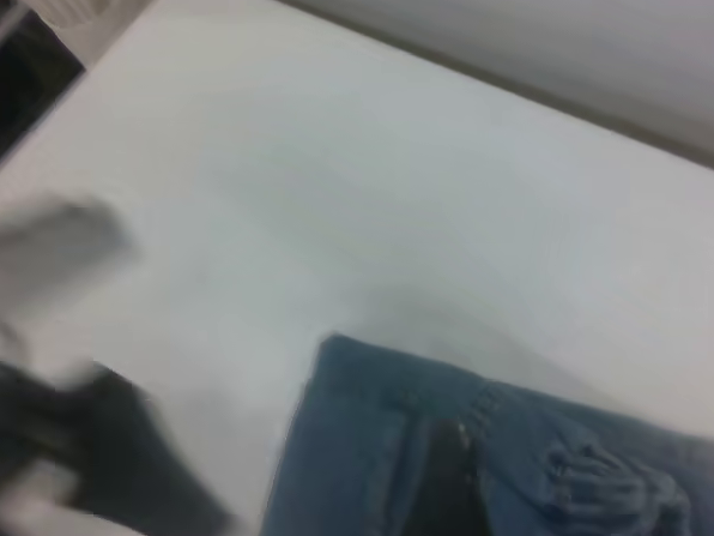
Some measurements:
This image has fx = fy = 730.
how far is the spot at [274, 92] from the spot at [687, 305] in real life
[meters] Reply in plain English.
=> The distance of the spot at [687, 305] from the spot at [274, 92] is about 0.42m.
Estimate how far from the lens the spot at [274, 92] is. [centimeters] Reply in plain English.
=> Relative to the camera, the spot at [274, 92] sits at a depth of 71cm.
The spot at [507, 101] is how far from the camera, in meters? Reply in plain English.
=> The depth of the spot at [507, 101] is 0.60m.
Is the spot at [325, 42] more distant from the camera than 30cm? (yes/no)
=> Yes
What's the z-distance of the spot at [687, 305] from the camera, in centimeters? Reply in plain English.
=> From where the picture was taken, the spot at [687, 305] is about 47cm away.
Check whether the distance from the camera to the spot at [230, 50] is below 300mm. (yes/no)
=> No
